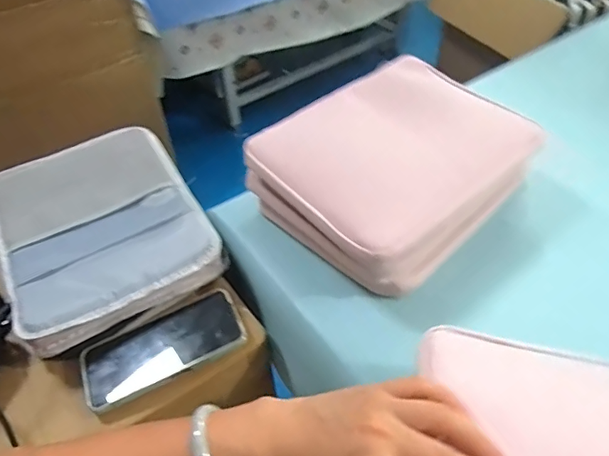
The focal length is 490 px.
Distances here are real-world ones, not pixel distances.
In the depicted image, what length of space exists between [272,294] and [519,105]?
0.54 m

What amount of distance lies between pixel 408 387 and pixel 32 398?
37.3 centimetres

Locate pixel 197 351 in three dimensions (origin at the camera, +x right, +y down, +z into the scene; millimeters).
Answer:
(-106, 122, 481)

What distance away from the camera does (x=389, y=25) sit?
2.02 m

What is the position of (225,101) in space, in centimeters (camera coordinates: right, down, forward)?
(-30.1, -47.7, 184.7)

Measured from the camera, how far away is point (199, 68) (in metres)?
1.67

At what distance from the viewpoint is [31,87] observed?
1.26m

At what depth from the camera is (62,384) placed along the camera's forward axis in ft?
1.61

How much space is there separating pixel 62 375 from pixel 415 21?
1941 mm

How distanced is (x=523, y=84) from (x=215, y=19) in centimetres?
109.0

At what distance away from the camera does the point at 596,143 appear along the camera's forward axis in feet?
2.69

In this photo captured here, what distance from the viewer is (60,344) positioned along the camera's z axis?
487 millimetres

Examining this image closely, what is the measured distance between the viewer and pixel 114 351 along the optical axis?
1.611ft

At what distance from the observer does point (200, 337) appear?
0.50 metres

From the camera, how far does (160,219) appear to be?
1.857 feet

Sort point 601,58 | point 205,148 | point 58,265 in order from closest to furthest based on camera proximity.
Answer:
point 58,265 → point 601,58 → point 205,148

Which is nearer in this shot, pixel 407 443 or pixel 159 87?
pixel 407 443

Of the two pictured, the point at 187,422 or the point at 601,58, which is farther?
the point at 601,58

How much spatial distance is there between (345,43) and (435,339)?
1846mm

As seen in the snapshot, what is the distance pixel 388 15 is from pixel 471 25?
34.2 cm

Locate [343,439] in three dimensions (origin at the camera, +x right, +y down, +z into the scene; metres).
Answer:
(0.025, 0.137, 0.319)

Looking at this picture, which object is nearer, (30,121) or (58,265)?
(58,265)

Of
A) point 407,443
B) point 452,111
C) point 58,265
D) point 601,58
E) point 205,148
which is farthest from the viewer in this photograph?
point 205,148
